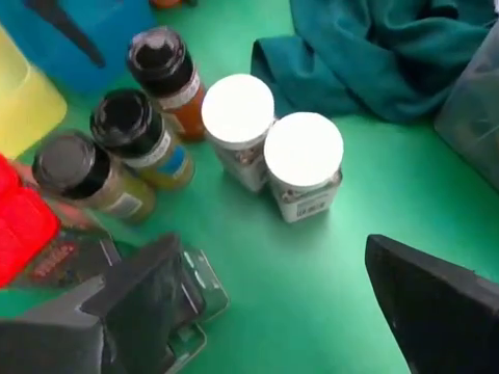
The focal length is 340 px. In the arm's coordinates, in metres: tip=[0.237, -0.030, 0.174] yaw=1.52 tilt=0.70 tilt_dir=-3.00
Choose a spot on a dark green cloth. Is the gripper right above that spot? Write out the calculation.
Dark green cloth: at (377, 53)
Going straight down, the gripper lands at: (290, 281)
Offset right in the picture ≈ 0.082 m
Offset up in the picture ≈ 0.179 m
Picture right, in the arm's axes = (cos(yaw), sin(yaw)) = (cos(1.52), sin(1.52)) = (0.051, 0.999)
Picture up, in the arm's axes = (-sin(yaw), cos(yaw)) = (-0.999, 0.051)
Move = offset right * picture right + offset up * picture up = 0.082 * (0.051, 0.999) + 0.179 * (-0.999, 0.051) = (-0.175, 0.091) m
Target = tip + move = (0.237, -0.030) + (-0.175, 0.091) = (0.062, 0.061) m
Distance to move = sqrt((-0.175)^2 + 0.091^2) = 0.197 m
Lined up (within 0.02 m)? 0.197 >= 0.02, so no
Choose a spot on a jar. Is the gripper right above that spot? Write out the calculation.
Jar: at (304, 150)
Going straight down, the gripper lands at: (290, 281)
Offset right in the picture ≈ 0.014 m
Offset up in the picture ≈ 0.067 m
Picture right, in the arm's axes = (cos(yaw), sin(yaw)) = (cos(1.52), sin(1.52)) = (0.051, 0.999)
Picture up, in the arm's axes = (-sin(yaw), cos(yaw)) = (-0.999, 0.051)
Move = offset right * picture right + offset up * picture up = 0.014 * (0.051, 0.999) + 0.067 * (-0.999, 0.051) = (-0.066, 0.017) m
Target = tip + move = (0.237, -0.030) + (-0.066, 0.017) = (0.171, -0.013) m
Distance to move = sqrt((-0.066)^2 + 0.017^2) = 0.068 m
Lined up (within 0.02 m)? 0.068 >= 0.02, so no
